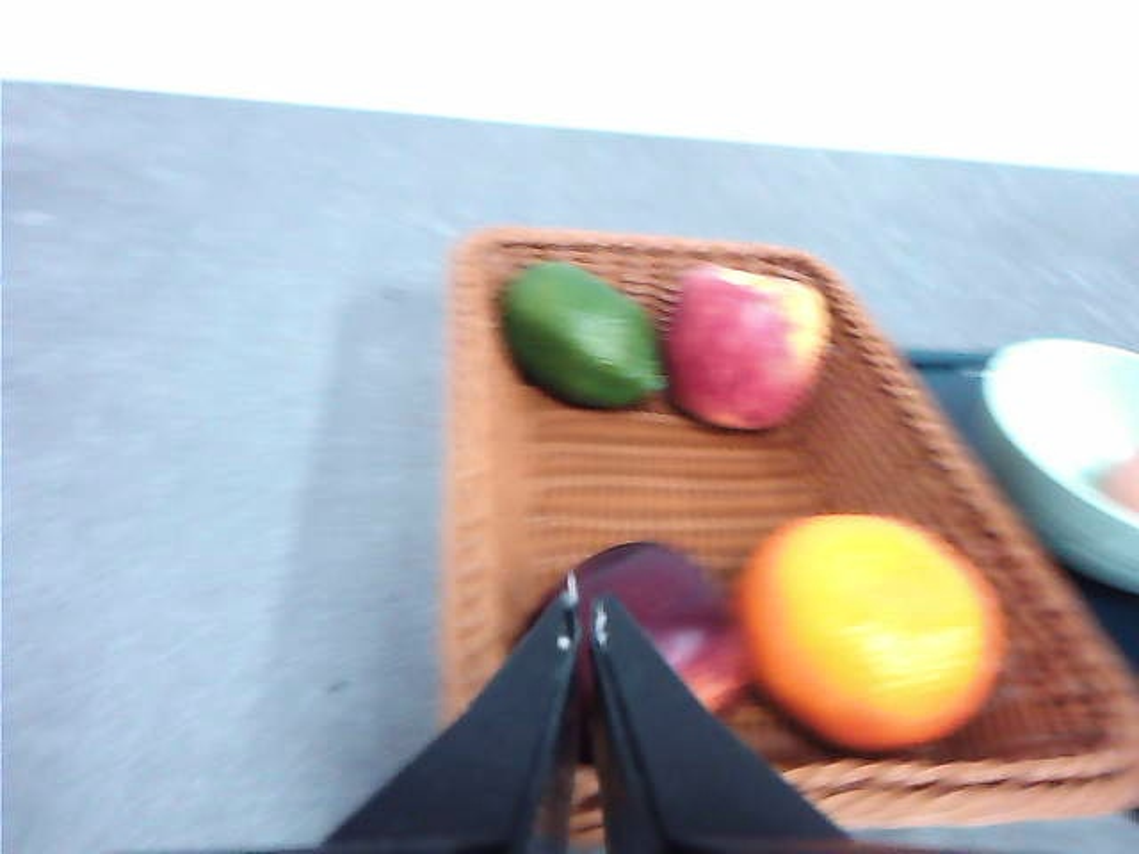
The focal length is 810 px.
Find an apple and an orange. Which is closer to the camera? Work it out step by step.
Apple: at (744, 346), depth ≈ 34.2 cm
Orange: at (872, 627), depth ≈ 23.4 cm
Depths: 23.4 < 34.2
Closer to the camera: orange
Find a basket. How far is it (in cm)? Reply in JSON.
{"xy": [556, 481], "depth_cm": 34.5}
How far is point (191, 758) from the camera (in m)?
0.249
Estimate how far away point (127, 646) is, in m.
0.275
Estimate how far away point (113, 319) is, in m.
0.411
